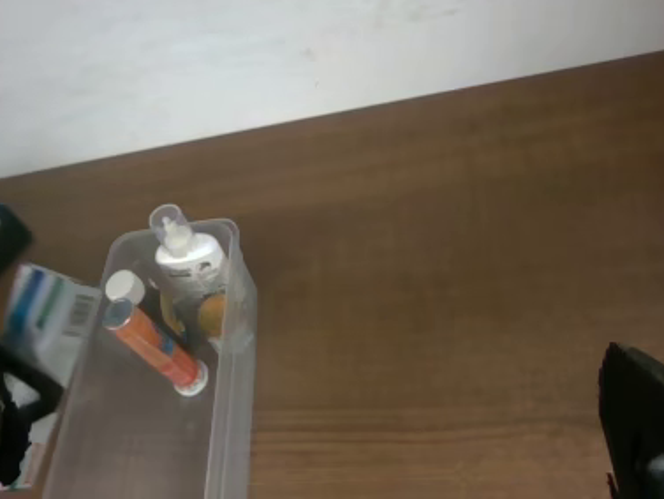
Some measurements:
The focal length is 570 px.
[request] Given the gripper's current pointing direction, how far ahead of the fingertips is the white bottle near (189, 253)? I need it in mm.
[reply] 378 mm
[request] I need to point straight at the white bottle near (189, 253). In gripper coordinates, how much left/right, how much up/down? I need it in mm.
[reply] left by 86 mm and down by 208 mm
